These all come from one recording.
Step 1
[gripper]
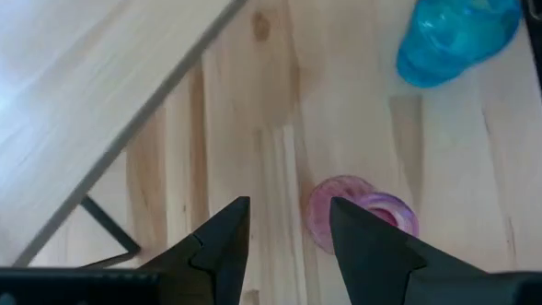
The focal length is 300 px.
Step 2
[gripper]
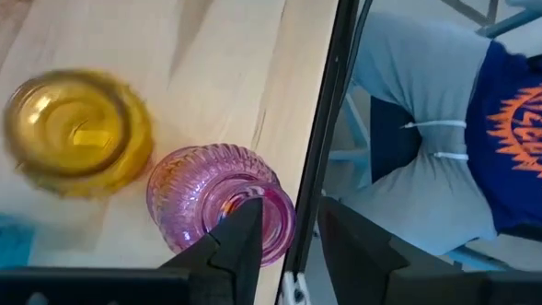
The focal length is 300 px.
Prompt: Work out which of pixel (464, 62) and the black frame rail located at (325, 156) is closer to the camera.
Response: the black frame rail located at (325, 156)

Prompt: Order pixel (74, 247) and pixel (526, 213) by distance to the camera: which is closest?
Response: pixel (74, 247)

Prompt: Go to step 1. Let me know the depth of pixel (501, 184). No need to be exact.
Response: about 265 mm

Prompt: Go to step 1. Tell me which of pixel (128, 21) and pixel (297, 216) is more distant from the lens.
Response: pixel (297, 216)

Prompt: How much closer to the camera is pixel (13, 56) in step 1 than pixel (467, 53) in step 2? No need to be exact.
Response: 256 mm

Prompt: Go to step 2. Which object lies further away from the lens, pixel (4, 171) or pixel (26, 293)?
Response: pixel (4, 171)

